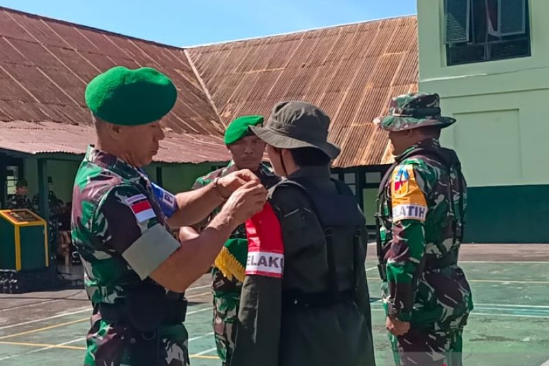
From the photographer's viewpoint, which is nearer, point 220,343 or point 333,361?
point 333,361

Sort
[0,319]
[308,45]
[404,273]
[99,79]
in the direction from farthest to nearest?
[308,45] > [0,319] > [404,273] > [99,79]

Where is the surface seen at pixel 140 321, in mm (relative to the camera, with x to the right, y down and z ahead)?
(-418, 431, 2363)

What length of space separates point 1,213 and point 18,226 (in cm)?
52

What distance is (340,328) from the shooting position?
264 cm

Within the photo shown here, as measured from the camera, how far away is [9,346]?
7.47 metres

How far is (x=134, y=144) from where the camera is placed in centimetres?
249

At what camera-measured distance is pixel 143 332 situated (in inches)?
94.0

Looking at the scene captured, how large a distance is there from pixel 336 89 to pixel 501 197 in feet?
19.6

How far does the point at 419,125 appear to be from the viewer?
3.72m

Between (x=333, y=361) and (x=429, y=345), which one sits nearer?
(x=333, y=361)

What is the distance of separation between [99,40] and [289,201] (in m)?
20.2

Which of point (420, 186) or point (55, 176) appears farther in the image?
point (55, 176)

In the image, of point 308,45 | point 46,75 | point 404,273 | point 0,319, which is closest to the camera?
point 404,273

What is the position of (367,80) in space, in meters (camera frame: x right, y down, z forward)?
(2.61, -2.89, 21.50)

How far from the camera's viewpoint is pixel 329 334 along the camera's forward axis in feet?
8.55

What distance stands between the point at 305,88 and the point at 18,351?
631 inches

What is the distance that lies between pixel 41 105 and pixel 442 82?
30.5 ft

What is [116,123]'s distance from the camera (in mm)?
2432

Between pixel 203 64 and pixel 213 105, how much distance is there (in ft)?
10.3

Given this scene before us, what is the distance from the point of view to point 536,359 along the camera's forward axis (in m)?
6.18

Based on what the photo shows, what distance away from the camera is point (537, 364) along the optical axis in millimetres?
6011

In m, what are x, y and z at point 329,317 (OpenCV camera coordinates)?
(0.19, 0.46, 2.63)
